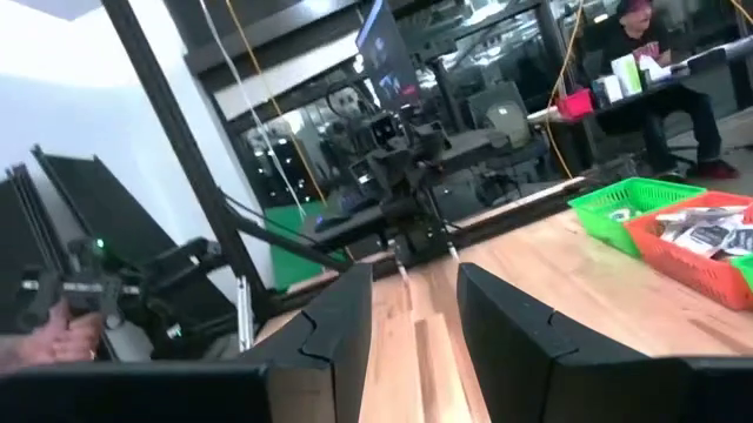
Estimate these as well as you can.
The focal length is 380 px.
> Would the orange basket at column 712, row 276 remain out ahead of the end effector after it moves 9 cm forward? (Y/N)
Y
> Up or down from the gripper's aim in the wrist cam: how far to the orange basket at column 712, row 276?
Looks like 12.3 cm down.
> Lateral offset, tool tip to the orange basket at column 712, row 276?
About 29.2 cm to the right.
